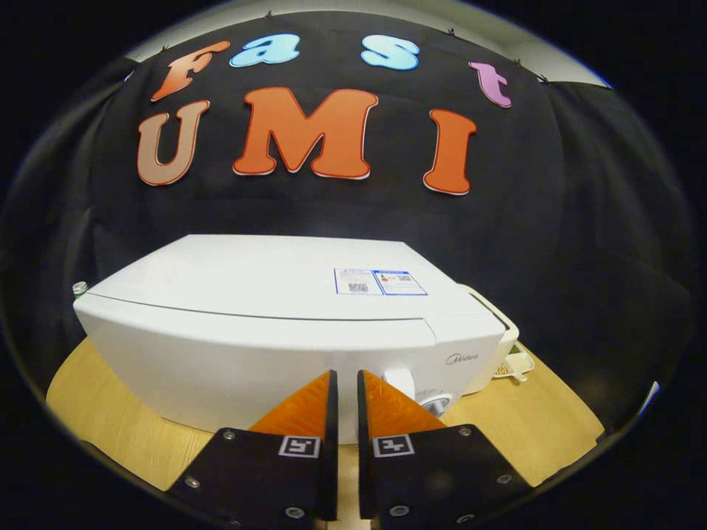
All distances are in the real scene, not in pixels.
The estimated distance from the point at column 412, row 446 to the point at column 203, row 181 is 72 centimetres.
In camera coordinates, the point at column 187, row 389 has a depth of 15 centimetres.
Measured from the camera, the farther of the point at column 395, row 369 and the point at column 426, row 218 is the point at column 426, row 218.
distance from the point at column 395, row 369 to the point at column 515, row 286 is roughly 84 centimetres
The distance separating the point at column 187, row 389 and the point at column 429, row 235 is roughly 66 centimetres.
